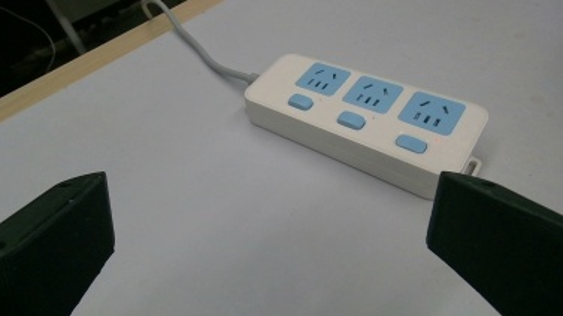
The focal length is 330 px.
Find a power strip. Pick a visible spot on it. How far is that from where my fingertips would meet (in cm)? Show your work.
Where the fingertips would meet: at (275, 184), depth ≈ 11.2 cm
Power strip: at (399, 130), depth ≈ 21.7 cm
Forward = object depth − fingertip depth = 21.7 − 11.2 = 10.5 cm
Right of the fingertips ≈ 9.3 cm
Down from the fingertips ≈ -3.5 cm
Straight-line distance = √(forward² + right² + down²) = √(10.5² + 9.3² + (-3.5)²) = 14.5 cm
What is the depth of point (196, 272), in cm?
21.4
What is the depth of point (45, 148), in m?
0.318
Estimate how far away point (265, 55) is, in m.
0.342
